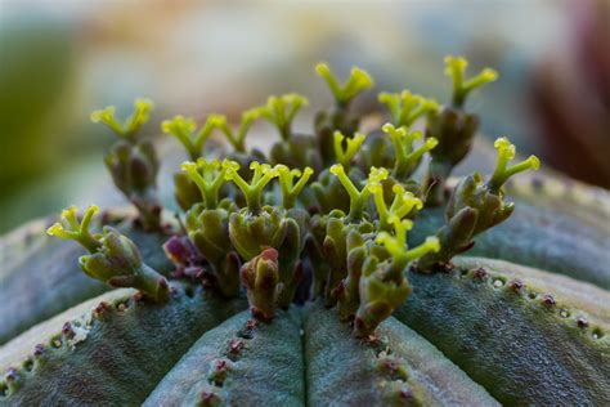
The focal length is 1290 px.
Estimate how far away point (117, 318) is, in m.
0.069
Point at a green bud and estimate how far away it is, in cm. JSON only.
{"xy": [110, 255], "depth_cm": 6.9}
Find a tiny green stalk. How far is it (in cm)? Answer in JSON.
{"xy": [191, 133], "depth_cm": 7.8}
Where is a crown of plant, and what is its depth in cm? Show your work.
Location: (300, 211)
Opposite edges: (49, 231), (536, 165)
Size in pixels = √((536 − 49)² + (231 − 165)²) = 491 px
True size ≈ 2.7 cm
Depth = focal length × true size ÷ size in pixels = 1290 × 2.7 ÷ 491 = 7.1 cm
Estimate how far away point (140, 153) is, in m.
0.080
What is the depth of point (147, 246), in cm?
7.7
